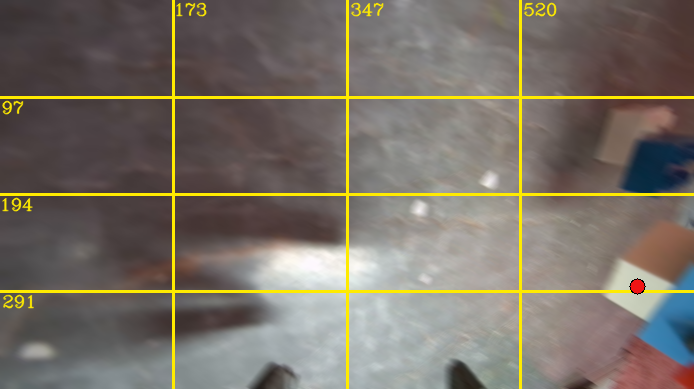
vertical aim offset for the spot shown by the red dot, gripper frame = Up 0.4 in.
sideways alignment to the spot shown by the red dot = Right 5.0 in.
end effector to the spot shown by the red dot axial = 1.4 in.
